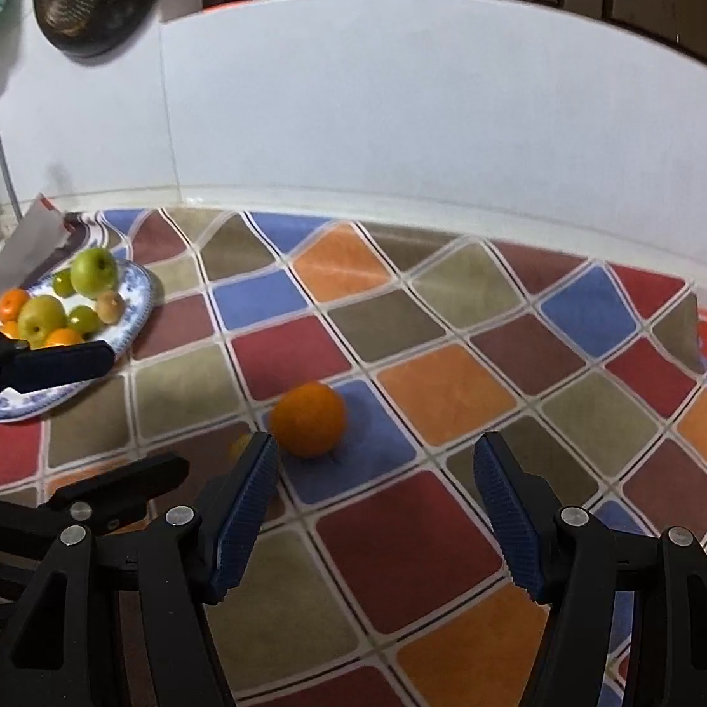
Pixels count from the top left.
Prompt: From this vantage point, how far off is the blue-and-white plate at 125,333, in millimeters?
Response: 258 mm

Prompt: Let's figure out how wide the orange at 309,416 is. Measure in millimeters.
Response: 36 mm

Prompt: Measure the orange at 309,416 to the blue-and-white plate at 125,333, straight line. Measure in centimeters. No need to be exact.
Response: 18 cm

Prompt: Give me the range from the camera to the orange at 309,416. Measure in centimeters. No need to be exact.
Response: 19 cm

